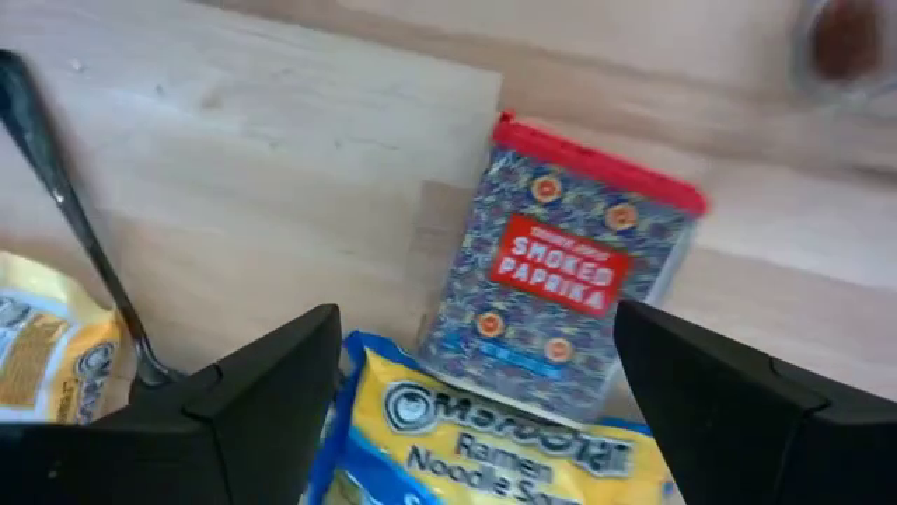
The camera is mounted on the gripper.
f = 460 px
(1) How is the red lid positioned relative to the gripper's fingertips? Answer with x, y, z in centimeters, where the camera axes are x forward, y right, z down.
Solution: [1.1, 2.6, -4.2]
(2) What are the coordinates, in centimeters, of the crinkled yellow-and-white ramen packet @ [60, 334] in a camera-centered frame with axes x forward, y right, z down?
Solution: [17.6, -15.0, 3.3]
